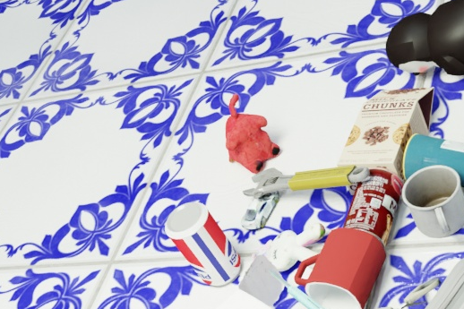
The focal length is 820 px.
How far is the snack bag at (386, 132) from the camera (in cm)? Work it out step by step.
Endpoints: (339, 164), (432, 87)
True size ≈ 19.2 cm
Size in the image = sqrt((432 - 339)^2 + (164 - 87)^2) = 121 px
Depth = focal length * true size / size in the image = 820 * 19.2 / 121 = 130.1 cm
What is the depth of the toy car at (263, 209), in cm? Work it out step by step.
Endpoints: (271, 193), (249, 231)
True size ≈ 7.2 cm
Size in the image = sqrt((271 - 249)^2 + (231 - 193)^2) = 44 px
Depth = focal length * true size / size in the image = 820 * 7.2 / 44 = 134.2 cm
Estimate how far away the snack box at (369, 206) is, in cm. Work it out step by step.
Endpoints: (385, 170), (366, 231)
True size ≈ 9.5 cm
Size in the image = sqrt((385 - 366)^2 + (231 - 170)^2) = 64 px
Depth = focal length * true size / size in the image = 820 * 9.5 / 64 = 121.7 cm
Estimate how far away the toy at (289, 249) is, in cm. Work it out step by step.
Endpoints: (269, 260), (325, 227)
True size ≈ 10.0 cm
Size in the image = sqrt((325 - 269)^2 + (260 - 227)^2) = 65 px
Depth = focal length * true size / size in the image = 820 * 10.0 / 65 = 126.2 cm
